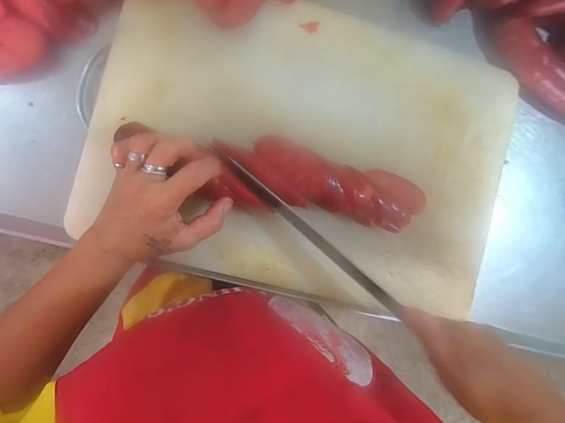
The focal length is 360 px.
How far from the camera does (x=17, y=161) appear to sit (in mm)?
336

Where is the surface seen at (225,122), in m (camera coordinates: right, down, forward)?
(-0.059, -0.090, 0.355)

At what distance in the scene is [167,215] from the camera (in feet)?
0.922

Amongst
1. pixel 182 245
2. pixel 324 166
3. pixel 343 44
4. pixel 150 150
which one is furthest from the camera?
pixel 343 44

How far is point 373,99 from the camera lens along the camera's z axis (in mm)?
396

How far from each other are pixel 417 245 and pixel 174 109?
0.977ft

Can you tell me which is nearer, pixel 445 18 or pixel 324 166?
pixel 324 166

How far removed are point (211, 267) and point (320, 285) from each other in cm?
11.7

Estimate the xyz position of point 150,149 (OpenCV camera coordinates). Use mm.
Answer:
(-105, -49, 273)

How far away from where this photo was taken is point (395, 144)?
1.324 feet

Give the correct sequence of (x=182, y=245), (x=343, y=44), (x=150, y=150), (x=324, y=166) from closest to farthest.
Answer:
1. (x=150, y=150)
2. (x=182, y=245)
3. (x=324, y=166)
4. (x=343, y=44)

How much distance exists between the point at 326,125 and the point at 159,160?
7.20 inches

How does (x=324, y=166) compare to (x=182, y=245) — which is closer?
(x=182, y=245)

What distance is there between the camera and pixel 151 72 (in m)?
0.340

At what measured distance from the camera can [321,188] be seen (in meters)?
0.353

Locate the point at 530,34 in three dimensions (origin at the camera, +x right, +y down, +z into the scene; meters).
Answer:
(0.266, -0.194, 0.420)

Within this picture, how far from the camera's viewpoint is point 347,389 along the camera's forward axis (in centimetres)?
16.0

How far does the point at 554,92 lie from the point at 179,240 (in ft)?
1.483

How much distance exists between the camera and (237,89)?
1.170ft

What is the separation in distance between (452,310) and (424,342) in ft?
0.365

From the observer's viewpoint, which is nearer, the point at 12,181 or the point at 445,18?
the point at 12,181

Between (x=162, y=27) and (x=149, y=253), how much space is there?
221 millimetres

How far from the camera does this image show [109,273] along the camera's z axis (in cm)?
29.6
